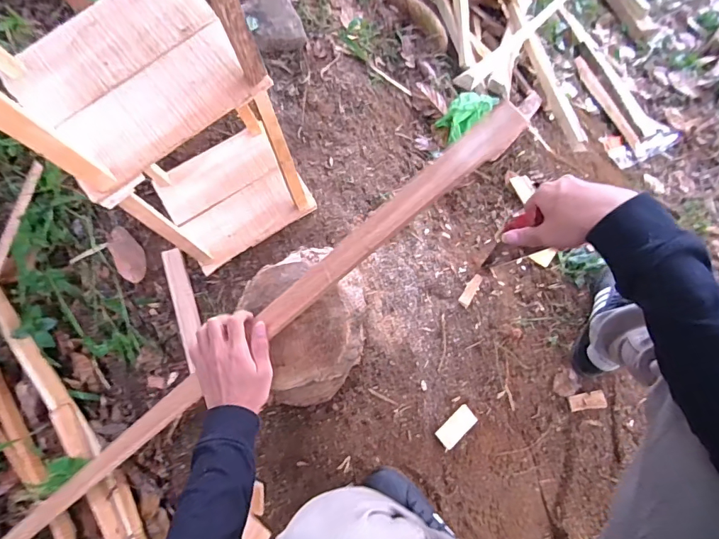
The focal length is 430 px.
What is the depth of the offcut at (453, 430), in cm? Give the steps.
Opposite edges: (472, 411), (441, 444)
Real span: about 7.8 cm
Apparent span = sqrt((472 - 441)^2 + (444 - 411)^2) = 45 px
Depth = focal length * real span / apparent span = 430 * 7.8 / 45 = 74.5 cm
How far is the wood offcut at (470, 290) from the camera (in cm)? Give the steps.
Opposite edges: (480, 274), (461, 305)
Real span: about 7.0 cm
Apparent span = sqrt((480 - 461)^2 + (305 - 274)^2) = 36 px
Depth = focal length * real span / apparent span = 430 * 7.0 / 36 = 83.6 cm
